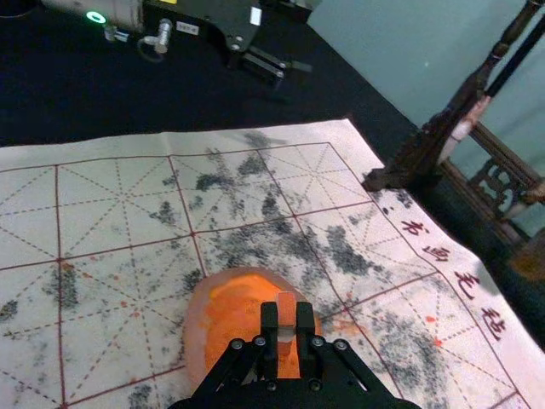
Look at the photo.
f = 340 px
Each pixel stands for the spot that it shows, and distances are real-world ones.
line length point (262, 268) to point (458, 324)	16.7 centimeters
point (417, 263) observed depth	30.9 centimeters
real distance point (33, 66) to point (417, 263)	47.3 centimeters
camera depth of point (458, 324)	27.2 centimeters
distance from camera to point (131, 244)	26.5 centimeters
point (262, 268) z distance from camera	25.9 centimeters
point (44, 382) z distance from camera	19.4 centimeters
point (428, 205) ↔ point (44, 382) distance	37.1 centimeters
